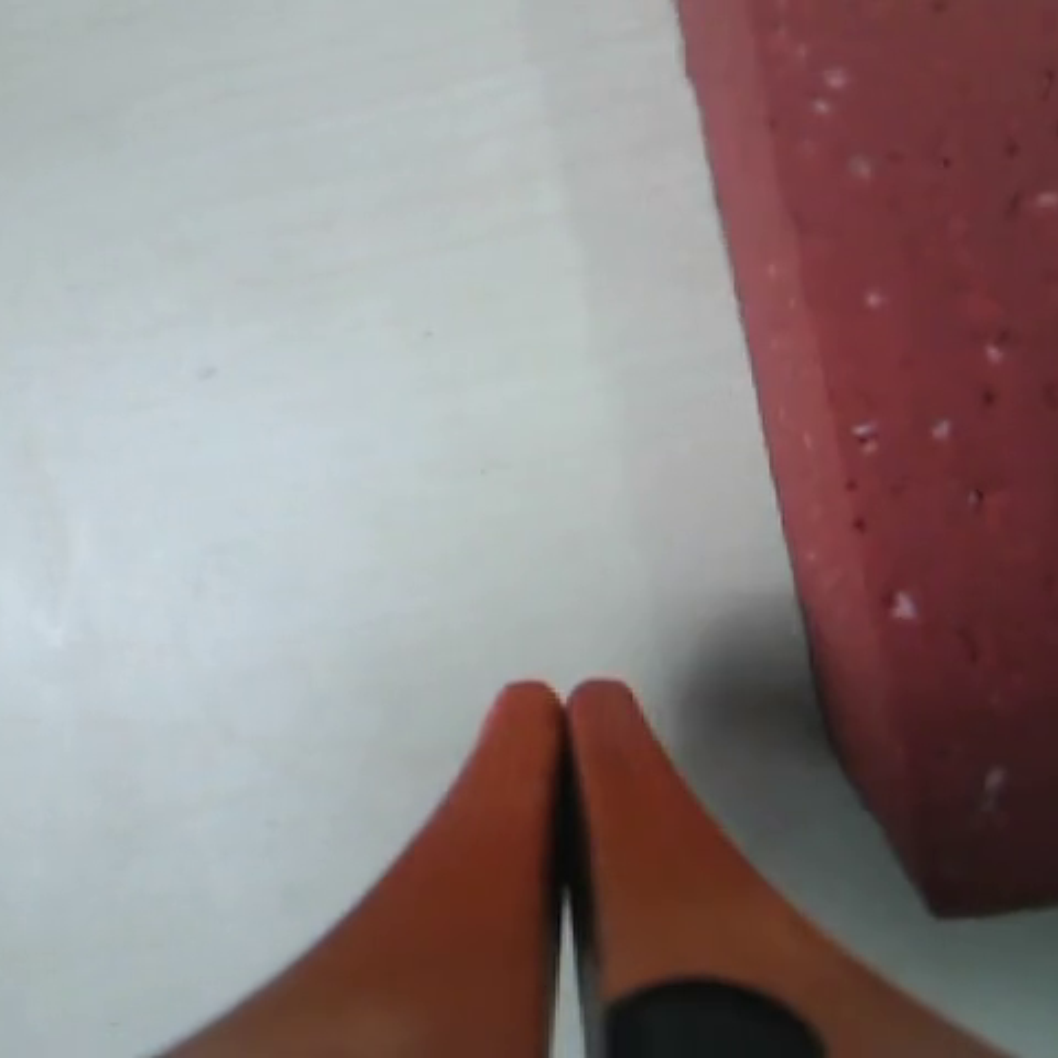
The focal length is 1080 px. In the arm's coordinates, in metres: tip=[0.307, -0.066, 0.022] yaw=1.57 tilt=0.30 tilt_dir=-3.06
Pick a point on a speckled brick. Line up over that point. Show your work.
Speckled brick: pixel (992, 203)
Spot straight below the gripper: (569, 695)
Offset right in the image ~ 0.040 m
Offset up in the image ~ 0.058 m
Image right, in the arm's axes = (cos(yaw), sin(yaw)) = (cos(1.57), sin(1.57)) = (0.001, 1.000)
Image up, in the arm's axes = (-sin(yaw), cos(yaw)) = (-1.000, 0.001)
Move = offset right * image right + offset up * image up = 0.040 * (0.001, 1.000) + 0.058 * (-1.000, 0.001) = (-0.058, 0.040) m
Target = tip + move = (0.307, -0.066) + (-0.058, 0.040) = (0.249, -0.026) m
Length of the move = sqrt((-0.058)**2 + 0.040**2) = 0.070 m
Lined up already (within 0.02 m)? 0.070 >= 0.02, so no
